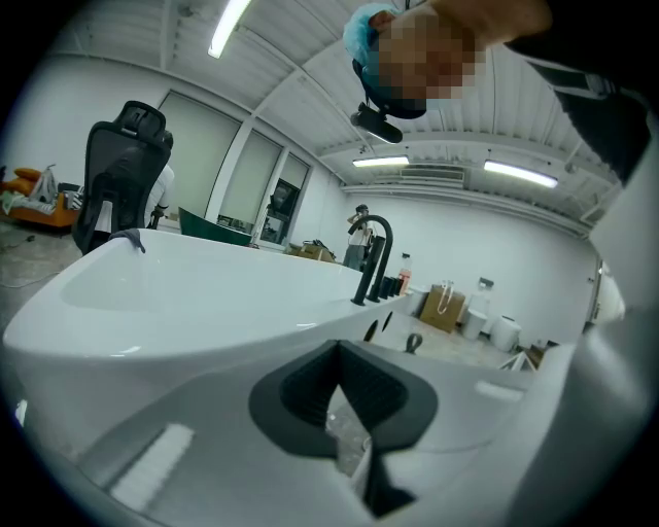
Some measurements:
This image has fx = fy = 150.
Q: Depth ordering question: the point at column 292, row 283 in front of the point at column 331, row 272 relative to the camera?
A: yes
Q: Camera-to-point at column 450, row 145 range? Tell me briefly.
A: It's roughly 1.72 m from the lens.
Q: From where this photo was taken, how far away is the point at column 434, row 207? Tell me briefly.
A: Estimated at 2.95 m.
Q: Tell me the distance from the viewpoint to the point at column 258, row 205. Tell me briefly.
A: Looks like 2.87 m.
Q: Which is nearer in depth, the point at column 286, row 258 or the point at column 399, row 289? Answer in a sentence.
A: The point at column 399, row 289 is closer to the camera.
